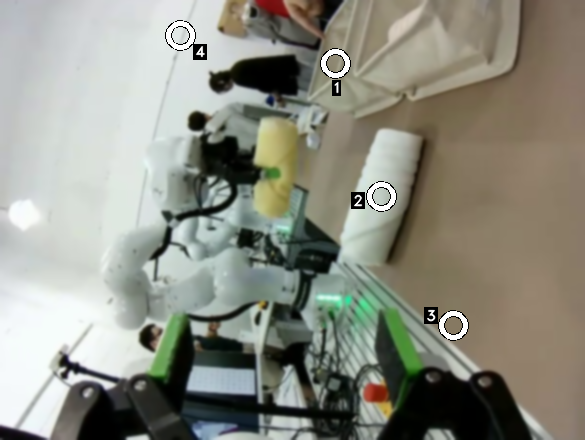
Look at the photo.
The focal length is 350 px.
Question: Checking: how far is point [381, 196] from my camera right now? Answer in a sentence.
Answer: I'd say 1.7 ft.

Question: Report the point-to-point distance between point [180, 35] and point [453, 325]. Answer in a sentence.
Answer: I get 19.0 ft.

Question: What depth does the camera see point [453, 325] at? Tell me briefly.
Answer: 1.2 ft or so.

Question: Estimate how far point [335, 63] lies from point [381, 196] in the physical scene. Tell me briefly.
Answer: roughly 1.6 ft

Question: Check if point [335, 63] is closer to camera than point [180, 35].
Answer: yes

